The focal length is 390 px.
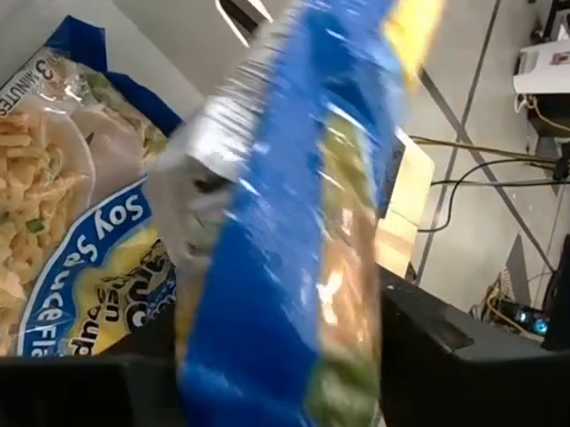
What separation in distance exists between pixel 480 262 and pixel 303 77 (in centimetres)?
328.9

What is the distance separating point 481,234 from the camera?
2928 mm

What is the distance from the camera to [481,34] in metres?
2.53

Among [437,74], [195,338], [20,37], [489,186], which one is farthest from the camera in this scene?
[489,186]

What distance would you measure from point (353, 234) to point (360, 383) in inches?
0.97

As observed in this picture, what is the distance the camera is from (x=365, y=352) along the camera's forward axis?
0.07 m

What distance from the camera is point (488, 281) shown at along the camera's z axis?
3185 millimetres

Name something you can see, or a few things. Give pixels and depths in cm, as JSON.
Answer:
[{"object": "yellow-and-blue noodle packet", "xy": [295, 203], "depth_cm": 6.5}]

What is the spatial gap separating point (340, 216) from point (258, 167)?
0.054 ft

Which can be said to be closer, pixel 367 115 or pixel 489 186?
pixel 367 115

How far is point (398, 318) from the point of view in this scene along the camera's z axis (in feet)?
0.25

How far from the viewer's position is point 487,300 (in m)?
3.06

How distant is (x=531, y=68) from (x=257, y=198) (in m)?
3.70

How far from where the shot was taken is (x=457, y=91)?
2402mm

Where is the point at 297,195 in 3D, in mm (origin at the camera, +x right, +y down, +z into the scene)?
(2, -3, 65)

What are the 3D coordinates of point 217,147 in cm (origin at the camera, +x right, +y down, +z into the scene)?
(-1.2, -1.1, 6.6)

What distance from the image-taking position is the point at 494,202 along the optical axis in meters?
3.02

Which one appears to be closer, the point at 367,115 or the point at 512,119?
the point at 367,115
